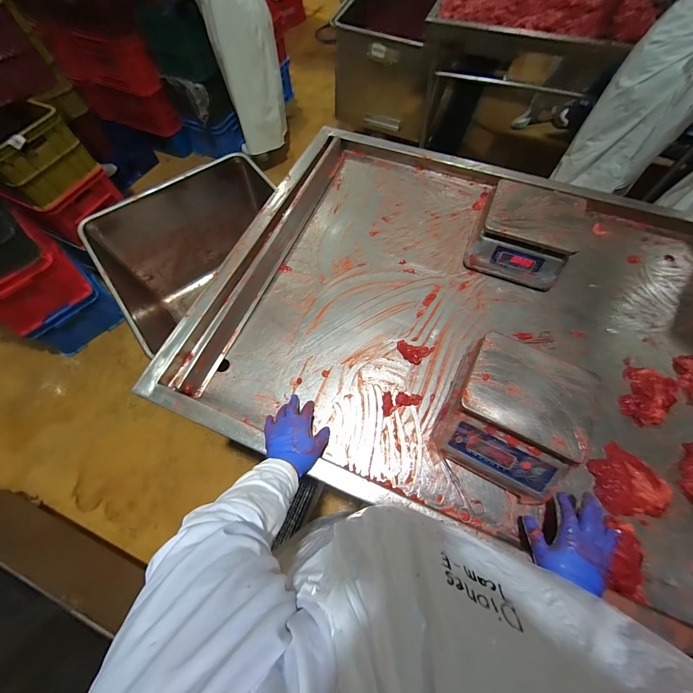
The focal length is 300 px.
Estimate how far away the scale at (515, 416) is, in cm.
59.5
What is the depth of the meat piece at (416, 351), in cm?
73.5
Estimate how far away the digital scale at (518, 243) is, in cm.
79.2
